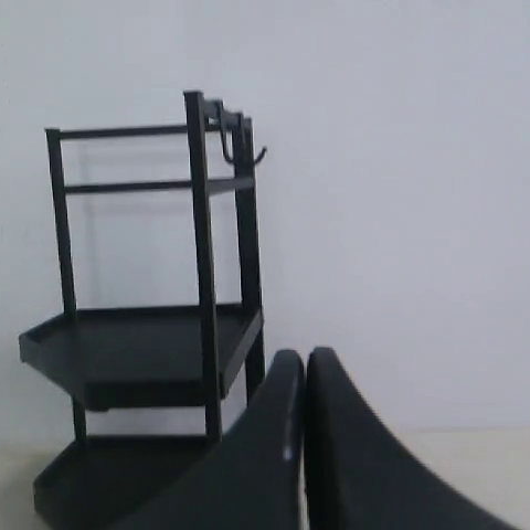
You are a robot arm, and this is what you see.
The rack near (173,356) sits 14.9 in from the gripper's fingertips.
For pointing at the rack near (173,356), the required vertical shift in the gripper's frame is down.
